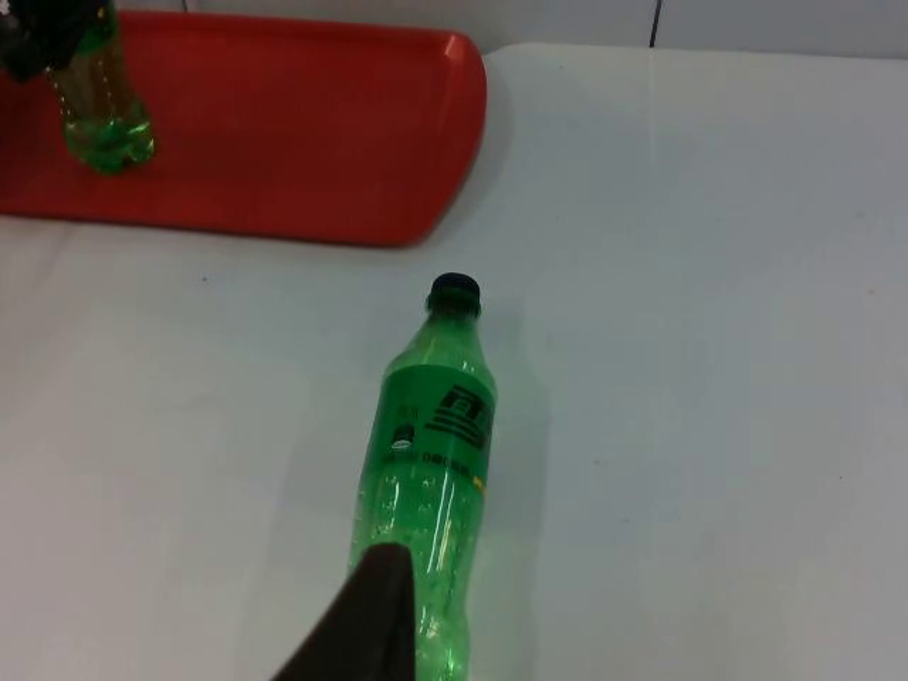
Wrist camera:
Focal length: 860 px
[request] Once the photo is flipped left to right, which side of the frame holds the red tray @ (317, 131), right or left?
[reply] right
[request] If the photo is trimmed a little at a time from the bottom, which of the dark cap @ (456, 291) or the bottle @ (427, 460) gets cut off first?
[reply] the bottle
